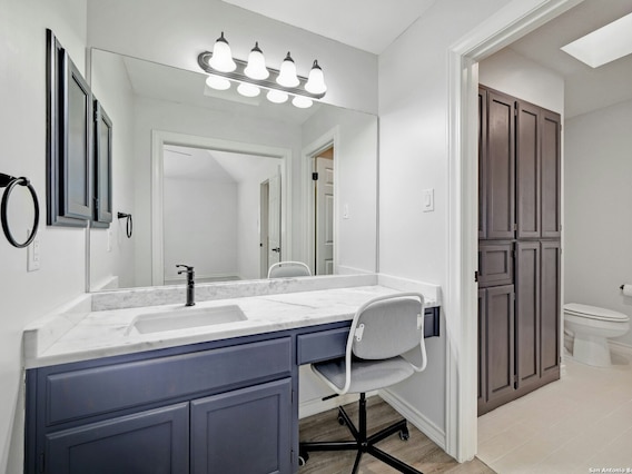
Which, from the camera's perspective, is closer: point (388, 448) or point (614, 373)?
point (388, 448)

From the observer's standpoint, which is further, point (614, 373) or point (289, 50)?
point (614, 373)

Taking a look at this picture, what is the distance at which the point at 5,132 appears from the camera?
2.71ft

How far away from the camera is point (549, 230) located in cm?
225

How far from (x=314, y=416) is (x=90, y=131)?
1959 millimetres

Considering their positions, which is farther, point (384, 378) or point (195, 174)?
point (195, 174)

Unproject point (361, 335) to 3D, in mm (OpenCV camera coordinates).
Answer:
(197, 425, 1317)

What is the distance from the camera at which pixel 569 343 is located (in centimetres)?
299

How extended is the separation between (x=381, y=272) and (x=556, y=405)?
4.81ft

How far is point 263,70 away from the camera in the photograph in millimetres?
1762

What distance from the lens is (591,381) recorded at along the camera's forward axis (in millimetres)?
2292

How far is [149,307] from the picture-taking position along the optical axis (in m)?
1.56

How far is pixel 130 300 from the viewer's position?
5.02 feet

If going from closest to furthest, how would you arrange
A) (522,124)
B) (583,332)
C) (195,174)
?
(195,174) < (522,124) < (583,332)

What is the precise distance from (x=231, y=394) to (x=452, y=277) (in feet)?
3.80

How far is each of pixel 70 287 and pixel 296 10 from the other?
1.80m

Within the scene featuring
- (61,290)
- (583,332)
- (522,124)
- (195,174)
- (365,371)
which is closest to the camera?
(61,290)

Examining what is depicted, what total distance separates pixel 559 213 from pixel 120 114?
2996 millimetres

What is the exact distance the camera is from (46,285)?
105 centimetres

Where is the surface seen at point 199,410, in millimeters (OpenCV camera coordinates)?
(-420, 628, 1132)

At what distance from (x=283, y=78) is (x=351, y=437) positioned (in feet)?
7.01

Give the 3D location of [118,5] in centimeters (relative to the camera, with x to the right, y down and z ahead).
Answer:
(-94, -111, 150)

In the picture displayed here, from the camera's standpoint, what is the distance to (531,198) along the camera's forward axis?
2.13 meters
